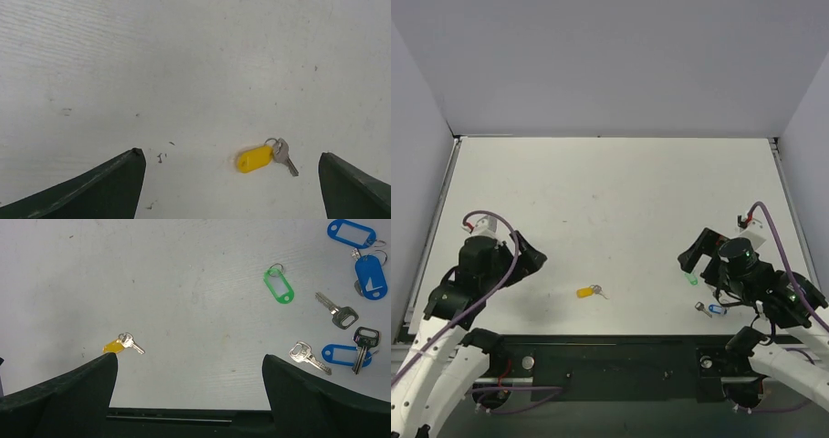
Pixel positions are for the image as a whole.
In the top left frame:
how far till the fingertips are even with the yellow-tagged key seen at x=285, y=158 11.1 cm
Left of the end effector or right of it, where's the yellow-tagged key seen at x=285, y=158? Right
